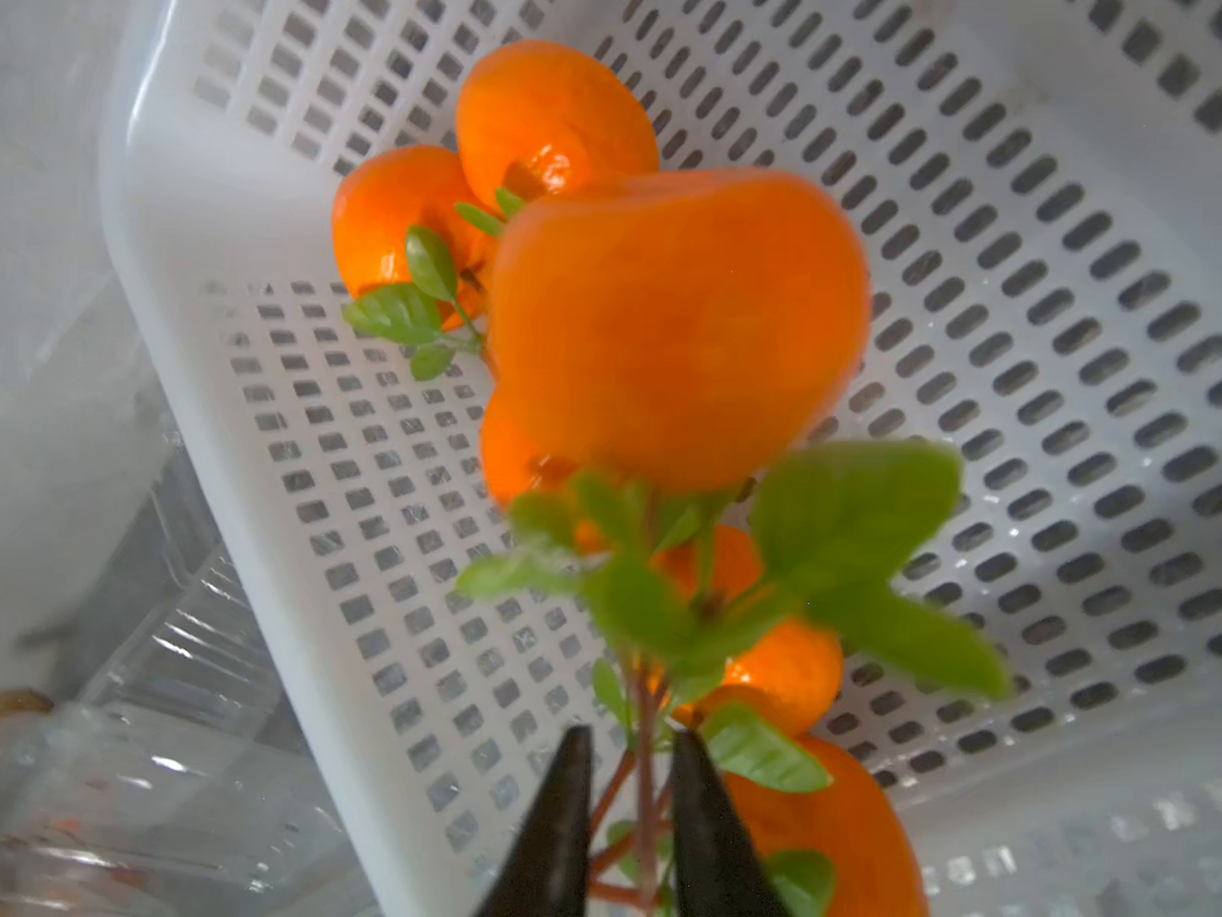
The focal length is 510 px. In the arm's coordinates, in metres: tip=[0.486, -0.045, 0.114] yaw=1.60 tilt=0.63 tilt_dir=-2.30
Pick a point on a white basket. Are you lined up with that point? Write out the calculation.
White basket: at (1110, 176)
Going straight down, the gripper lands at: (768, 605)
Gap right in the picture ≈ 0.085 m
Gap up in the picture ≈ 0.116 m
Picture right, in the arm's axes = (cos(yaw), sin(yaw)) = (cos(1.60), sin(1.60)) = (-0.029, 1.000)
Picture up, in the arm's axes = (-sin(yaw), cos(yaw)) = (-1.000, -0.029)
Move = gap right · picture right + gap up · picture up = 0.085 · (-0.029, 1.000) + 0.116 · (-1.000, -0.029) = (-0.118, 0.082) m
Goal = tip + move = (0.486, -0.045) + (-0.118, 0.082) = (0.368, 0.037) m
Distance to move = √((-0.118)² + 0.082²) = 0.144 m
Lined up (within 0.02 m)? 0.144 ≥ 0.02, so no
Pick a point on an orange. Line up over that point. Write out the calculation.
Orange: at (554, 128)
Going straight down, the gripper lands at: (768, 605)
Gap right in the picture ≈ -0.041 m
Gap up in the picture ≈ 0.129 m
Picture right, in the arm's axes = (cos(yaw), sin(yaw)) = (cos(1.60), sin(1.60)) = (-0.029, 1.000)
Picture up, in the arm's axes = (-sin(yaw), cos(yaw)) = (-1.000, -0.029)
Move = gap right · picture right + gap up · picture up = -0.041 · (-0.029, 1.000) + 0.129 · (-1.000, -0.029) = (-0.128, -0.045) m
Goal = tip + move = (0.486, -0.045) + (-0.128, -0.045) = (0.358, -0.090) m
Distance to move = √((-0.128)² + (-0.045)²) = 0.136 m
Lined up to begin with (within 0.02 m)? 0.136 ≥ 0.02, so no
